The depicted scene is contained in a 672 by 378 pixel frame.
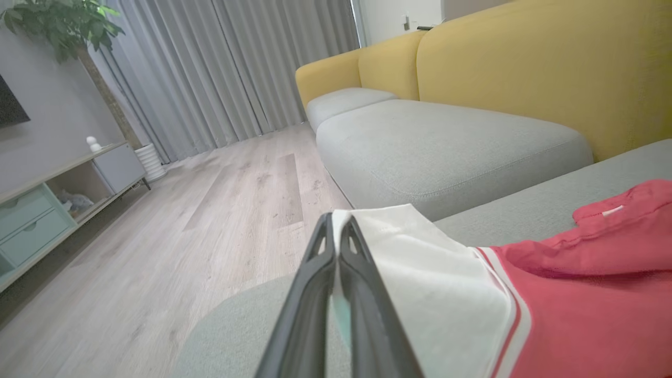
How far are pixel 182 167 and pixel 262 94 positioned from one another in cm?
129.5

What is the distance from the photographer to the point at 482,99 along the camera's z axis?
1020mm

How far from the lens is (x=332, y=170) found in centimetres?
121.0

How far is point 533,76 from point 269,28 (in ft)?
9.928

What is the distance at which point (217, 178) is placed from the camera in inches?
86.54

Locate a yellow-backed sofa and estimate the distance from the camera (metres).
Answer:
(525,69), 0.796 metres

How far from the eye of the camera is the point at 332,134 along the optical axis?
121.7 centimetres

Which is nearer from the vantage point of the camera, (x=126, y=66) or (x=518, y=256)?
(x=518, y=256)

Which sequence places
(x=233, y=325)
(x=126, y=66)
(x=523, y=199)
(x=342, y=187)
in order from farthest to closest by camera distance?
(x=126, y=66) → (x=342, y=187) → (x=523, y=199) → (x=233, y=325)

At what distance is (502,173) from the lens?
1.915 ft

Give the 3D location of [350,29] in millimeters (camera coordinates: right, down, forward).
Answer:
(178, -2078, 3091)

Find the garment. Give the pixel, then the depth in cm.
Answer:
[577,304], 23.2 cm

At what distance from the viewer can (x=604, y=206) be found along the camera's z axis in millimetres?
313

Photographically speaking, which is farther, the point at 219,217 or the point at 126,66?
the point at 126,66

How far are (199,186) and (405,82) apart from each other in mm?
1787

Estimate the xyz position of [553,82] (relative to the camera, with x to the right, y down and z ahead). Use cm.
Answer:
(63.2, -34.3, 71.8)

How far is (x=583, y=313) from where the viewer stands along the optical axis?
223 millimetres

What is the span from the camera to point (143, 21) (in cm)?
267.8

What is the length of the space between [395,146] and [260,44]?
295.6cm
